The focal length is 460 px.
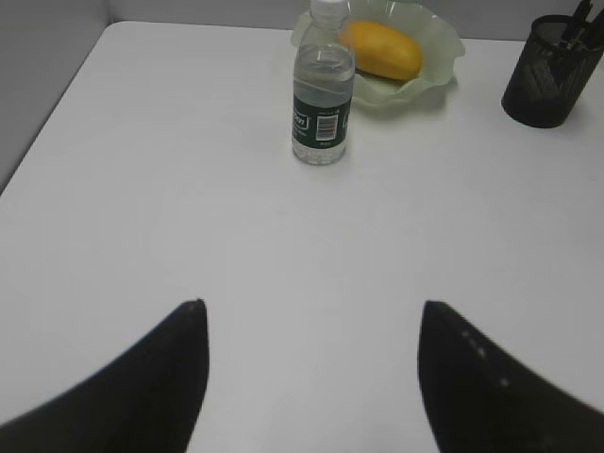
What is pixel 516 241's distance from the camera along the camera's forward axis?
44.6 cm

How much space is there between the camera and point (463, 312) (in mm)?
393

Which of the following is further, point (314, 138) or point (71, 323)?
point (314, 138)

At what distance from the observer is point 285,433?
32.5cm

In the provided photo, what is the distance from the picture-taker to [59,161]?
491 millimetres

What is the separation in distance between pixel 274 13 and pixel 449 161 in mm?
347

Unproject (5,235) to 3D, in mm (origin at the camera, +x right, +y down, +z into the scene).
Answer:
(-270, 23, 426)

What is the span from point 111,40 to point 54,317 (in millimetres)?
432

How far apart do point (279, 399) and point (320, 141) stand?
25.2cm

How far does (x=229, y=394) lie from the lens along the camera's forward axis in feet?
1.12

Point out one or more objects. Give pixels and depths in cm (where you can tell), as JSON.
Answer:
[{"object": "pale green ruffled plate", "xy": [439, 66], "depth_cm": 59.3}, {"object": "black mesh pen holder", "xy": [547, 64]}, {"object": "water bottle", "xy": [323, 87]}, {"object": "yellow-orange mango", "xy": [382, 49], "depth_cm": 58.0}]

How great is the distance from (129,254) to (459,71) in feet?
1.59

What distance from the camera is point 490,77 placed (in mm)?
629

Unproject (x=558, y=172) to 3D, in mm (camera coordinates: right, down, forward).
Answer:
(279, -41, 511)

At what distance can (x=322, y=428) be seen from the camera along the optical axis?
32.8 cm

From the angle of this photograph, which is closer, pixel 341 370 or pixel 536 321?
pixel 341 370

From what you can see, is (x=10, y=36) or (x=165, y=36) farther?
(x=165, y=36)

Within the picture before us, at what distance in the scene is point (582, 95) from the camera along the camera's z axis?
1.997 ft
